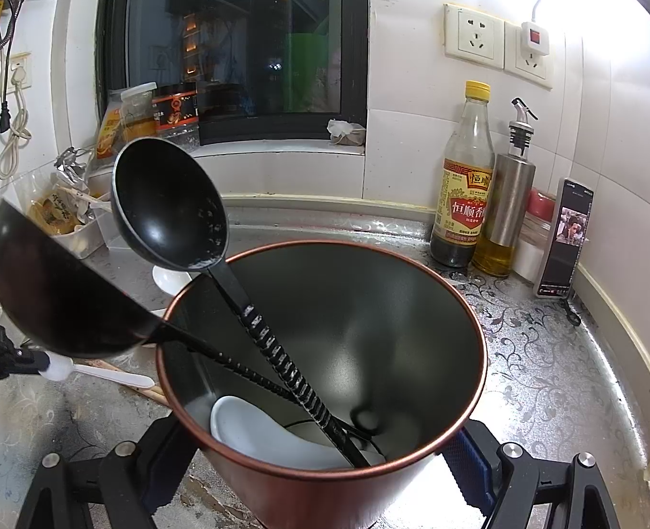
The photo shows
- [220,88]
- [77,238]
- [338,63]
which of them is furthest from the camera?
[220,88]

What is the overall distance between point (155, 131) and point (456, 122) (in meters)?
0.486

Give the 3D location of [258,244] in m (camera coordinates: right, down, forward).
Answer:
(-0.092, -0.029, 0.408)

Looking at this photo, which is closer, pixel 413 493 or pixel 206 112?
pixel 413 493

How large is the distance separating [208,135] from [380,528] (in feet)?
1.983

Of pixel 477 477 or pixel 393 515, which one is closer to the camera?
pixel 477 477

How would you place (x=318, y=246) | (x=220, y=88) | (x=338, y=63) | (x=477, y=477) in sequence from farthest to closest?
1. (x=220, y=88)
2. (x=338, y=63)
3. (x=318, y=246)
4. (x=477, y=477)

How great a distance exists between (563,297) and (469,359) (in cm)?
37.0

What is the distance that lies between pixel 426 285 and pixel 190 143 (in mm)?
483

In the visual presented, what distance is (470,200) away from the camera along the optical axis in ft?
1.047

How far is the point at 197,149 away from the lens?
18.22 inches

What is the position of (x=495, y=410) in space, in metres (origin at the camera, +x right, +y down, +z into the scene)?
(0.137, 0.110, 0.185)

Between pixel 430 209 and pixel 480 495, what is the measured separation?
40.2cm

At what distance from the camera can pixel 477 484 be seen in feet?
0.199

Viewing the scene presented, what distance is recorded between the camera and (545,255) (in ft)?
0.983

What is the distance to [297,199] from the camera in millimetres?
429

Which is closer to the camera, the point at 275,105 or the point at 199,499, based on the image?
the point at 199,499

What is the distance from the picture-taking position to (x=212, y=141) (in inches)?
19.49

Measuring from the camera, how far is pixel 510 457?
0.060 metres

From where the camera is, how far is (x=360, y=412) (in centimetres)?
14.2

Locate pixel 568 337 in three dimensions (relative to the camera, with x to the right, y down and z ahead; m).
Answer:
(0.291, 0.074, 0.254)

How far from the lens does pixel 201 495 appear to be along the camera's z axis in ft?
0.419

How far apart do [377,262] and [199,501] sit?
0.173 meters
